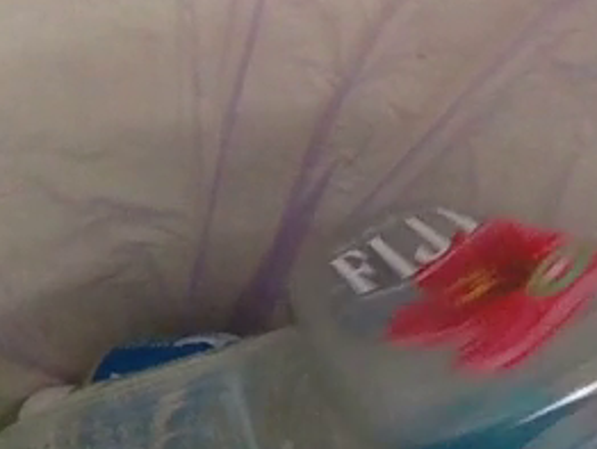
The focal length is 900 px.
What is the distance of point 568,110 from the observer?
20.1cm

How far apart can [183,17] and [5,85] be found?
0.050 m

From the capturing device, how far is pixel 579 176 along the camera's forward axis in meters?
0.210

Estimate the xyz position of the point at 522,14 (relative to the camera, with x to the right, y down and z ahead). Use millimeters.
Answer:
(49, -46, 193)

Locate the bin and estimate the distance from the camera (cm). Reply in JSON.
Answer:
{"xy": [219, 42], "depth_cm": 22.9}

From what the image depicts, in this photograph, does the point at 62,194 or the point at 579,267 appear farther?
the point at 62,194

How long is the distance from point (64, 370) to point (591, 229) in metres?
0.199

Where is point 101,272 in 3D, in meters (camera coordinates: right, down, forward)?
(-0.067, 0.016, 0.305)

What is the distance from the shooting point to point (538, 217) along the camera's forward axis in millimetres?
226

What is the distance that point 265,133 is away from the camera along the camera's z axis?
257 millimetres

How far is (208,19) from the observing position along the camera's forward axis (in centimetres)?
22.3

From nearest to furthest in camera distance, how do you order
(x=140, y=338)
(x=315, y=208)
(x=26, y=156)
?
(x=26, y=156) → (x=315, y=208) → (x=140, y=338)

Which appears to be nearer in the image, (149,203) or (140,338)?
(149,203)

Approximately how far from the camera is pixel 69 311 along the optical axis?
0.312 meters

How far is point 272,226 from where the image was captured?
294 mm

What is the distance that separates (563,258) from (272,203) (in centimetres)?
10.3

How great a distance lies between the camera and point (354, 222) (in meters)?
0.277
